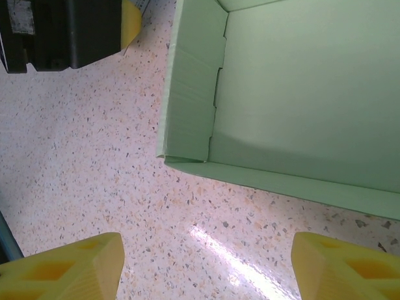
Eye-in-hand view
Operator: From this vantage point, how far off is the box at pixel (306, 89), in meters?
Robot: 0.133 meters
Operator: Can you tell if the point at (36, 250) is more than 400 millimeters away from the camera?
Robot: no
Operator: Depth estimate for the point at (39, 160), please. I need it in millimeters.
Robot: 306 millimeters
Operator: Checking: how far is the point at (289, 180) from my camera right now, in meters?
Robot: 0.122 meters
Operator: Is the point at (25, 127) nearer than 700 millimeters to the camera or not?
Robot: yes
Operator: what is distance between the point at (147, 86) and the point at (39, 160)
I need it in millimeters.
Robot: 192 millimeters
